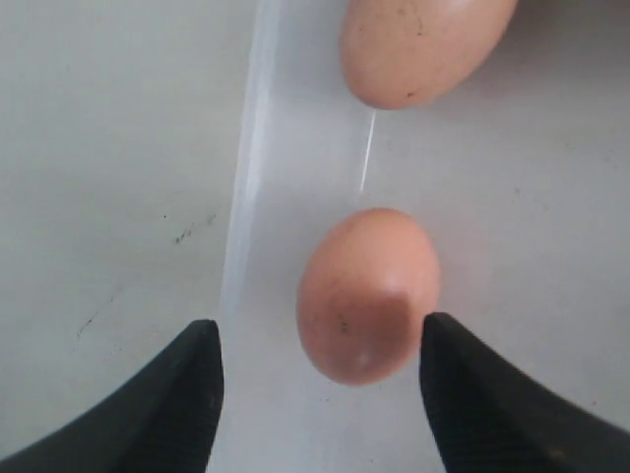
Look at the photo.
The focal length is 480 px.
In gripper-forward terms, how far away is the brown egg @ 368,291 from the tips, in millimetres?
18 millimetres.
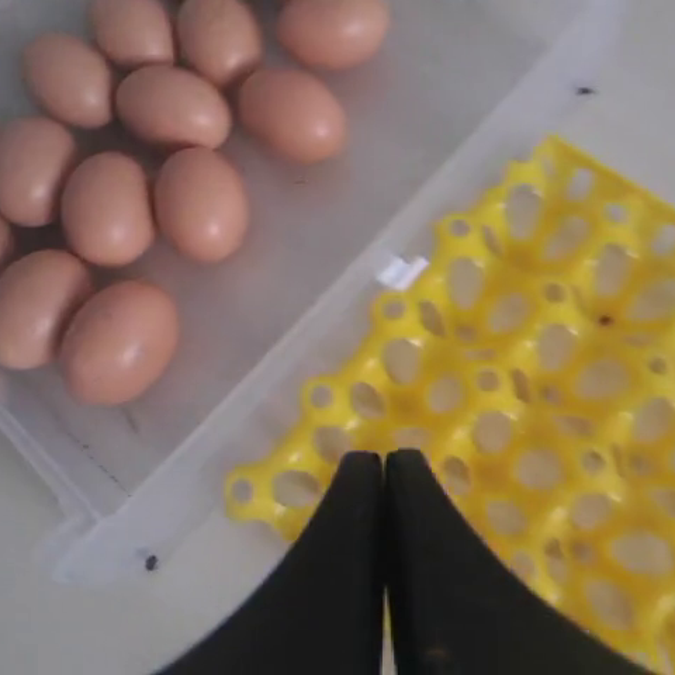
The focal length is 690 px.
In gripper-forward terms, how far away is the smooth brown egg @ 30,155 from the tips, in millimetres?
225 millimetres.
